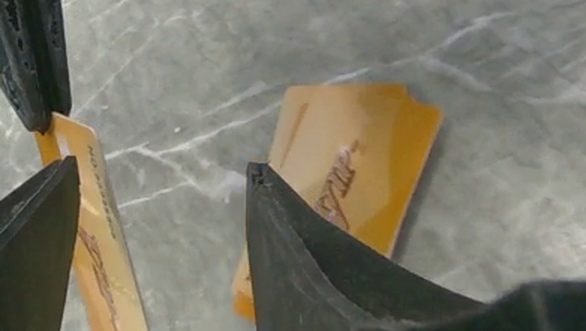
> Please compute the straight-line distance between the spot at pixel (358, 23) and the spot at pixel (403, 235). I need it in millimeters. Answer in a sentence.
The spot at pixel (403, 235) lies at a distance from the spot at pixel (358, 23) of about 92mm.
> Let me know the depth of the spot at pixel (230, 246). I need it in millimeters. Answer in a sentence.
The spot at pixel (230, 246) is at a depth of 269mm.
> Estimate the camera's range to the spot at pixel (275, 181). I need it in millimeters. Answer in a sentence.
The camera sees the spot at pixel (275, 181) at a depth of 130mm.
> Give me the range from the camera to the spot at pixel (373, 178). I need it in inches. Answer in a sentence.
Measured from the camera, the spot at pixel (373, 178) is 9.2in away.
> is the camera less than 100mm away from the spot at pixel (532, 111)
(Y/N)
N
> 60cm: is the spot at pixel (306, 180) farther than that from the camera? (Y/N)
N
